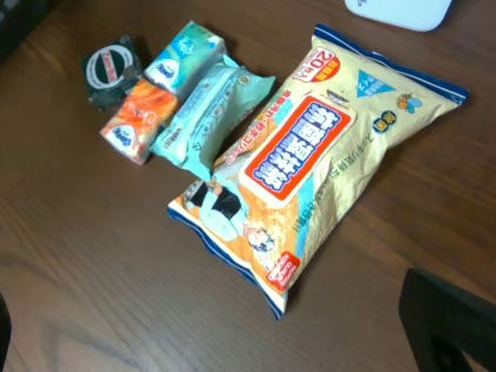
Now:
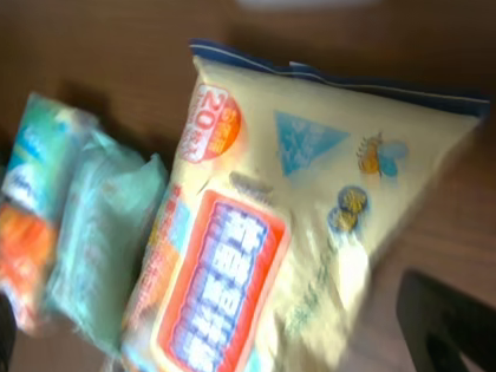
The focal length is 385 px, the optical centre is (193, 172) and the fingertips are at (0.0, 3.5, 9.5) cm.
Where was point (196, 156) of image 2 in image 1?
[306, 79]
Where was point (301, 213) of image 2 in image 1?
[361, 115]
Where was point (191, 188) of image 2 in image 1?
[298, 93]
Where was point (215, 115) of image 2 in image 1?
[324, 62]
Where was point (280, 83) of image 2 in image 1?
[364, 59]
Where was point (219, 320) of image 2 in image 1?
[294, 161]
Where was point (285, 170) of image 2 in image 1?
[358, 95]
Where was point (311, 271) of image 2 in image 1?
[356, 144]
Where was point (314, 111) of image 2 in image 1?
[380, 75]
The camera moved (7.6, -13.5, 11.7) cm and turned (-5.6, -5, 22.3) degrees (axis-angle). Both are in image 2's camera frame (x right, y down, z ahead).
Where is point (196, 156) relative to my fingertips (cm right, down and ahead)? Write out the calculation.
Same point in image 1: (306, 79)
Lens distortion: small
Corrected for the turn = (306, 79) rotated by (5.6, 5, -22.3) degrees = (293, -9)
Disparity in y = -9 − 156 = -165 px
Pixels from centre = -9 − 172 = -181 px
Depth = (focal length × move down − pixels from centre × move ahead) / disparity = (385 × (-13.5) − (-181) × 11.7) / (-165) = (-5197.5 − (-2117.7)) / (-165) = -3079.8 / (-165) = 18.7 cm
Right of the camera = (x − centre x) × depth / focal length = (196 − 193) × 18.7 / 385 = 0.1 cm
Down from the camera = (y − centre y) × depth / focal length = (156 − 172) × 18.7 / 385 = -0.8 cm
From the fingertips = (right, down, depth) − fingertips = (0.1, -0.8, 18.7) − (0.0, 3.5, 9.5) = (0.1, -4.3, 9.2) cm
Between the fingers? no
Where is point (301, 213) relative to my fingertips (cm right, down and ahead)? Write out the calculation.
Same point in image 1: (361, 115)
Lens distortion: small
Corrected for the turn = (361, 115) rotated by (5.6, 5, -22.3) degrees = (363, 3)
Disparity in y = 3 − 213 = -210 px
Pixels from centre = 3 − 172 = -169 px
Depth = (focal length × move down − pixels from centre × move ahead) / disparity = (385 × (-13.5) − (-169) × 11.7) / (-210) = (-5197.5 − (-1977.3)) / (-210) = -3220.2 / (-210) = 15.3 cm
Right of the camera = (x − centre x) × depth / focal length = (301 − 193) × 15.3 / 385 = 4.3 cm
Down from the camera = (y − centre y) × depth / focal length = (213 − 172) × 15.3 / 385 = 1.6 cm
From the fingertips = (right, down, depth) − fingertips = (4.3, 1.6, 15.3) − (0.0, 3.5, 9.5) = (4.3, -1.9, 5.8) cm
Between the fingers? no
